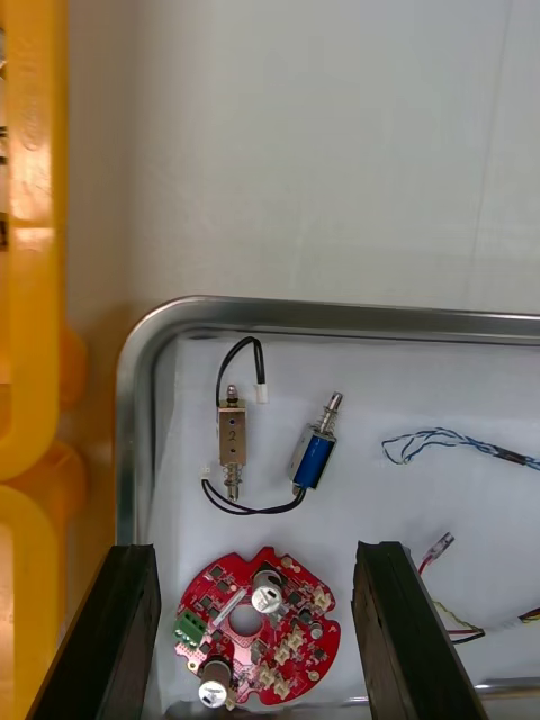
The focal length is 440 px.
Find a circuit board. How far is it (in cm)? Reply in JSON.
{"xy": [291, 650], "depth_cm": 24.6}
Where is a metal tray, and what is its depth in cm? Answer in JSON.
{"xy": [140, 390], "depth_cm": 20.3}
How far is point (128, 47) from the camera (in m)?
0.20
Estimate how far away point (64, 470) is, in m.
0.21
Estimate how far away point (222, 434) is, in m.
0.22
